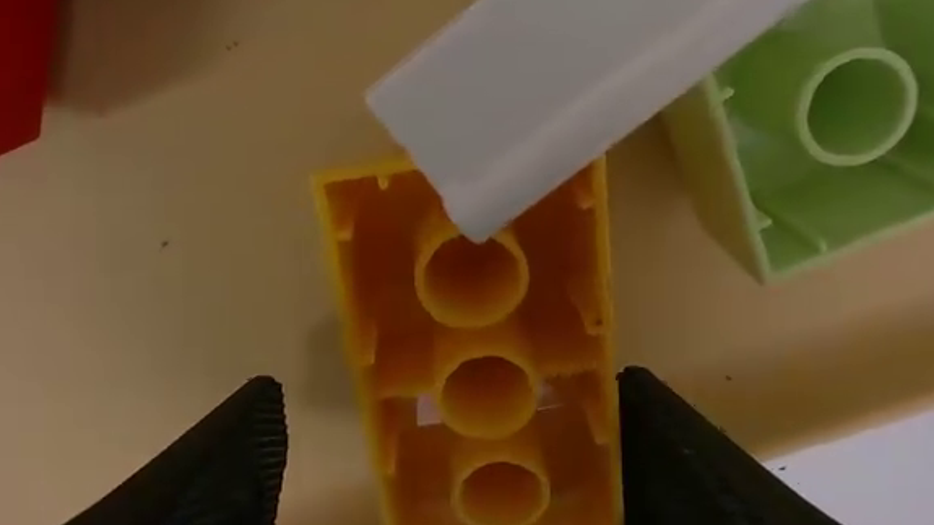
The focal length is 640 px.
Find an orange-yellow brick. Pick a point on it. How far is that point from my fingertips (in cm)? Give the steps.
Where the fingertips would meet: at (450, 408), depth ≈ 9.5 cm
Orange-yellow brick: at (486, 400), depth ≈ 8.3 cm
Forward = object depth - fingertip depth = 8.3 - 9.5 = -1.2 cm
Right of the fingertips ≈ 0.5 cm
Down from the fingertips ≈ -0.5 cm
Straight-line distance = √(forward² + right² + down²) = √((-1.2)² + 0.5² + (-0.5)²) = 1.4 cm
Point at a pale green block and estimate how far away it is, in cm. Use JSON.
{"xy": [873, 130], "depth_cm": 7.3}
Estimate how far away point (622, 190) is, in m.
0.096
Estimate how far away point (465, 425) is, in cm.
8.0
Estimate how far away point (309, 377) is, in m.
0.104
